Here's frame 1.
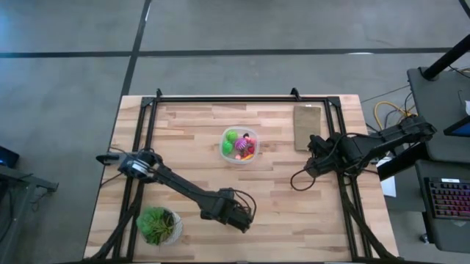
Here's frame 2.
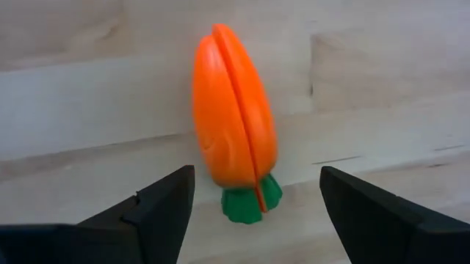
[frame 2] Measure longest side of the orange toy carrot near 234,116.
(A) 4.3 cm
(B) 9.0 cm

(B) 9.0 cm

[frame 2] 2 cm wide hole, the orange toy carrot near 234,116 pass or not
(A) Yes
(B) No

(B) No

